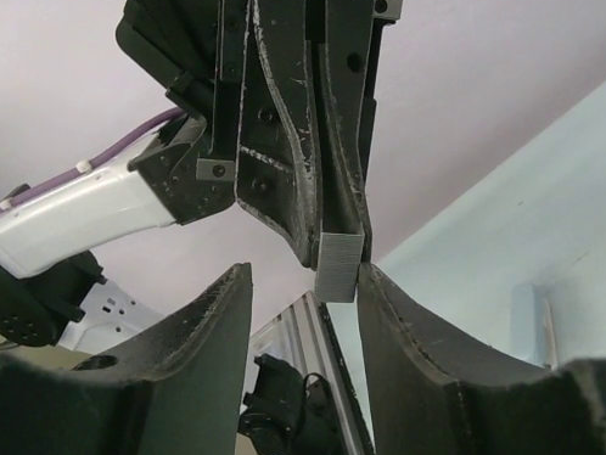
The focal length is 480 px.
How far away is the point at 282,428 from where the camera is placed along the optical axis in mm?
501

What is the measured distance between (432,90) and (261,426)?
51.9cm

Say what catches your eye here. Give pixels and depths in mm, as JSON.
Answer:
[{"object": "staples", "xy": [338, 270], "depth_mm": 157}]

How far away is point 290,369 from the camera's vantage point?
1.796 ft

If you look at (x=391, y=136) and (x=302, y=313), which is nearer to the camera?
(x=391, y=136)

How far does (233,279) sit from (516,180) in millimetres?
648

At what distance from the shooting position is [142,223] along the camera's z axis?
354 millimetres

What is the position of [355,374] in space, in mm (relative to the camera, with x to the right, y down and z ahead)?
(70, 195, 634)

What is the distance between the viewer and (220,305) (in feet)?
0.344

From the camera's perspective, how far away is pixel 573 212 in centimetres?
56.6

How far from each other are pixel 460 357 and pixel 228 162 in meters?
0.172

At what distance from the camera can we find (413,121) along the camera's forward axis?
2.367 ft

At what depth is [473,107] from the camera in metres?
0.720

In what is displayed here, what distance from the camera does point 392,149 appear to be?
0.736 meters

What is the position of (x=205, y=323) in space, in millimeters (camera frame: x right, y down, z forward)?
(-19, 19, 95)

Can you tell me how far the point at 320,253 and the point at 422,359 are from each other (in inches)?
3.25

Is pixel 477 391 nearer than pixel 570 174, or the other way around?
pixel 477 391

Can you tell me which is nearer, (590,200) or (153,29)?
(153,29)
